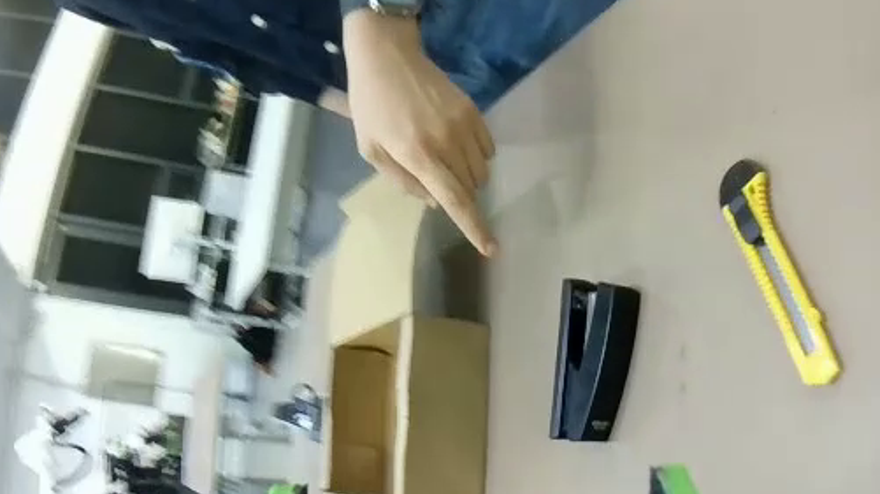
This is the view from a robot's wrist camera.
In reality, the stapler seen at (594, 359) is 52 millimeters wide.
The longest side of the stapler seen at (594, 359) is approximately 109 millimeters.
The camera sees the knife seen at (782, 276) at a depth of 326 millimeters.
